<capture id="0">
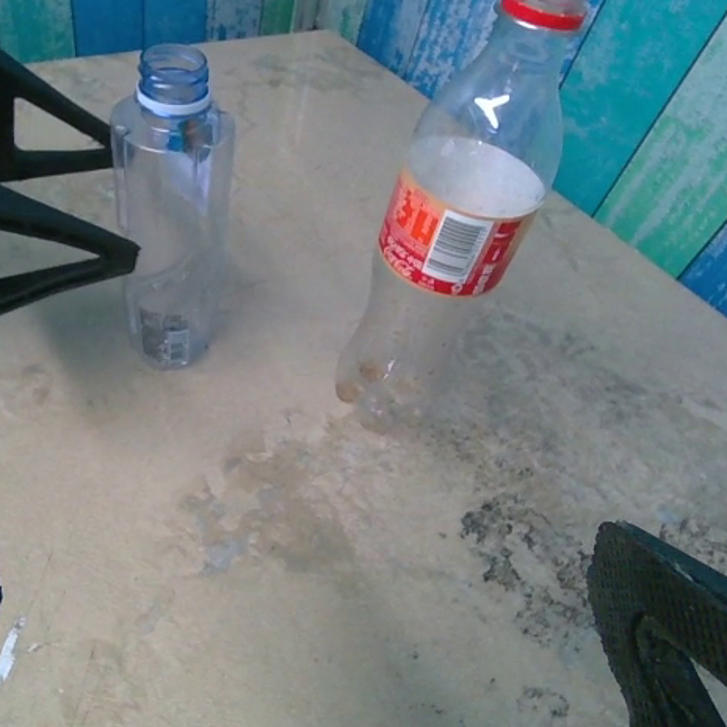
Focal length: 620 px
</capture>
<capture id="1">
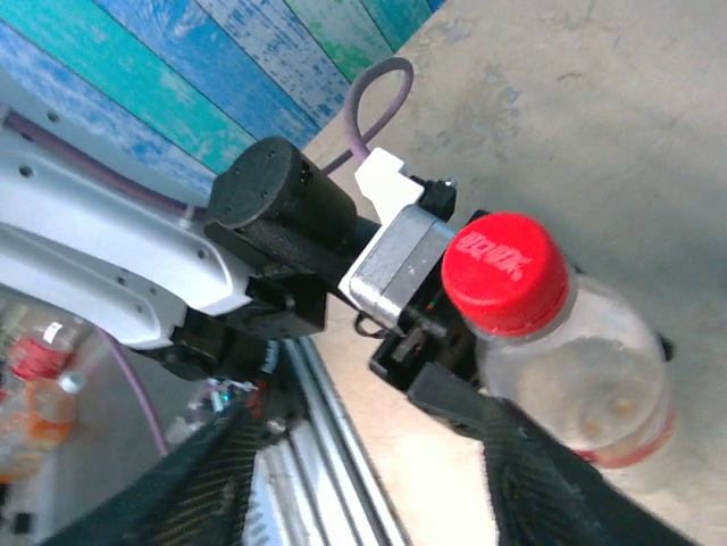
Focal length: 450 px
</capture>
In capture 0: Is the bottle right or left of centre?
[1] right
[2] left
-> [2]
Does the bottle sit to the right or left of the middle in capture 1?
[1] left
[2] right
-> [2]
